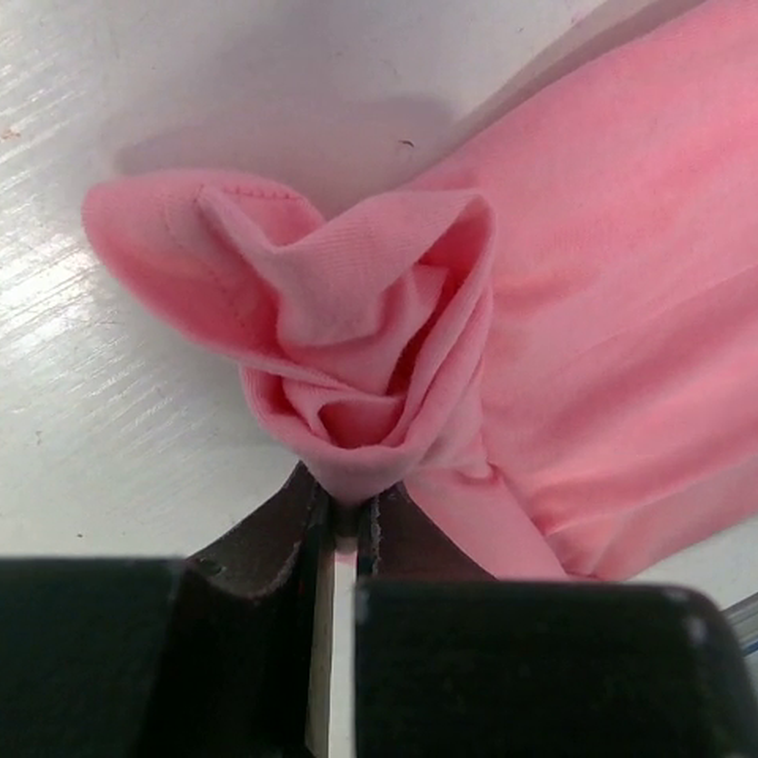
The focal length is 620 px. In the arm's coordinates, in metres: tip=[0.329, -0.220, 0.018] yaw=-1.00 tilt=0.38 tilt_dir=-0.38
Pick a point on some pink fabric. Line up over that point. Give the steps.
Pink fabric: pixel (607, 332)
Going straight down, the gripper lands at: (350, 441)
Gap right in the picture ≈ 0.065 m
Gap up in the picture ≈ 0.023 m
Picture right, in the arm's axes = (cos(yaw), sin(yaw)) = (cos(-1.00), sin(-1.00)) = (0.540, -0.841)
Picture up, in the arm's axes = (-sin(yaw), cos(yaw)) = (0.841, 0.540)
Move = gap right × picture right + gap up × picture up = 0.065 × (0.540, -0.841) + 0.023 × (0.841, 0.540) = (0.054, -0.042) m
New position = tip + move = (0.329, -0.220) + (0.054, -0.042) = (0.383, -0.262) m
Distance to move = √(0.054² + (-0.042)²) = 0.068 m
Lined up before the move (within 0.02 m)? 0.068 ≥ 0.02, so no
